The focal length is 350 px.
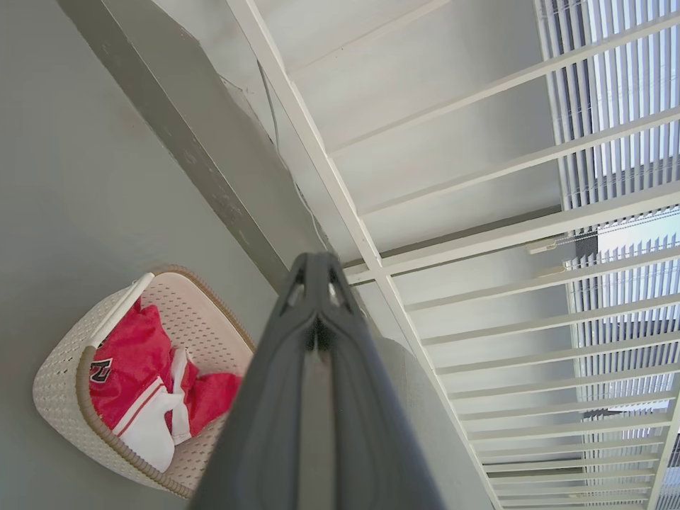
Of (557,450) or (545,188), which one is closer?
(545,188)

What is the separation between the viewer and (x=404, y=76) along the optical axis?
91.2 cm

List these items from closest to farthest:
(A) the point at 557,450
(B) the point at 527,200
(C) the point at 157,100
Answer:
(C) the point at 157,100 < (B) the point at 527,200 < (A) the point at 557,450

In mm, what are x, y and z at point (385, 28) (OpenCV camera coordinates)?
(87, -427, 645)

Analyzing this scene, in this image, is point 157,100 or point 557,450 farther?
point 557,450

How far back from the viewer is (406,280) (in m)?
1.288

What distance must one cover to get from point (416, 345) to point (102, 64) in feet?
3.740

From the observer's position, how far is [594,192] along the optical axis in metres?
0.919

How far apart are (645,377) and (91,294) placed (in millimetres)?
1661

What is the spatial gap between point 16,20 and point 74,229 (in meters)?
0.326

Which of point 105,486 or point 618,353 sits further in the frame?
point 618,353

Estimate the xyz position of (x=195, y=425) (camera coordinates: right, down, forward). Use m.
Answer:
(-0.211, 0.250, 0.492)

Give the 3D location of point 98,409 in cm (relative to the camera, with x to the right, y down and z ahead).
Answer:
(-27.9, 18.0, 37.3)

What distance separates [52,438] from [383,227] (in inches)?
40.13

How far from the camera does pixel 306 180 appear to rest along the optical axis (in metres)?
1.067

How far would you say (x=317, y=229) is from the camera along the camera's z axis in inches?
44.05

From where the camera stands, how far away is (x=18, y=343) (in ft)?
1.175

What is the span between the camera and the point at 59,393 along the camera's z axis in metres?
0.318

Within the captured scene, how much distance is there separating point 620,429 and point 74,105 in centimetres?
190.5

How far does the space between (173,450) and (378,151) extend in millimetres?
892

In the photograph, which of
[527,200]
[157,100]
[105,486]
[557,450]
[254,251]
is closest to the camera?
[105,486]

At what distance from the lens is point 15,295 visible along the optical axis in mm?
366

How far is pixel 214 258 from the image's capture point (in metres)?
0.715
